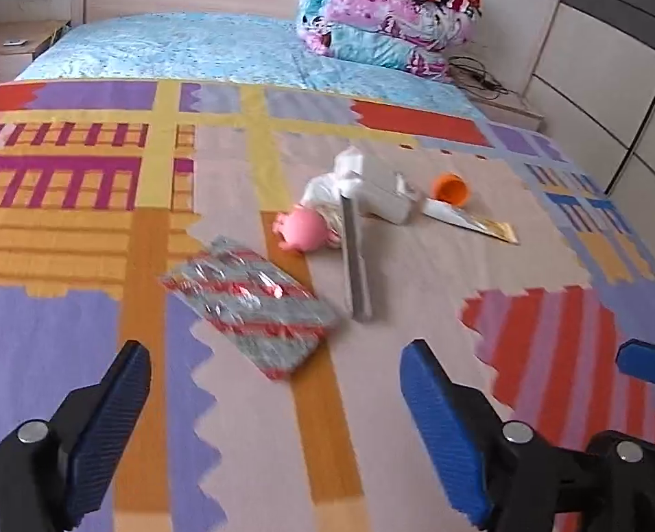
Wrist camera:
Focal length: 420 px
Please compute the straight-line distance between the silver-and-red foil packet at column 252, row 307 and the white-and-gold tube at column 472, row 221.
~21.2 cm
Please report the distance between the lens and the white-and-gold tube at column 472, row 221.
~34.6 cm
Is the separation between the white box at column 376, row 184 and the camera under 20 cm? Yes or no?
no
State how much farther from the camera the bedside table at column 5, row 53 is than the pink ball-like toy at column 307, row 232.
~82.9 cm
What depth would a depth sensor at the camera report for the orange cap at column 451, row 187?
~34.8 cm
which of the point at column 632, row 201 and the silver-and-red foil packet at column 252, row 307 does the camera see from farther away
the point at column 632, row 201
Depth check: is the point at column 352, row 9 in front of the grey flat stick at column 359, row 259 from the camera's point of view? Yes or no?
no
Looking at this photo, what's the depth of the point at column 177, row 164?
~30.6 cm
